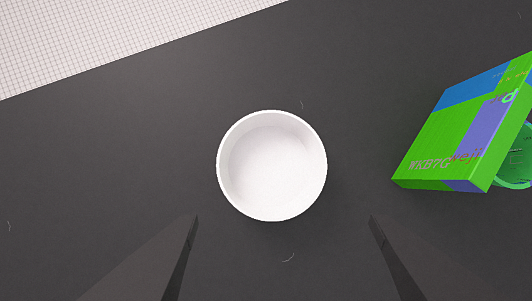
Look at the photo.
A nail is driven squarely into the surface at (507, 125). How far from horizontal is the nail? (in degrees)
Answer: roughly 90 deg
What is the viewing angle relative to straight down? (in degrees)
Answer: roughly 8 deg
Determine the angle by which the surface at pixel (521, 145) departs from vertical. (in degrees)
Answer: roughly 12 deg
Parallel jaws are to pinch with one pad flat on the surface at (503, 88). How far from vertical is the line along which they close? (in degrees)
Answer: roughly 90 deg
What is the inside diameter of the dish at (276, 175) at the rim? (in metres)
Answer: roughly 0.09m
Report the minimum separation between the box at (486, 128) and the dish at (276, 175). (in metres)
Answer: roughly 0.08m
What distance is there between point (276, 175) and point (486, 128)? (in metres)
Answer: roughly 0.17m
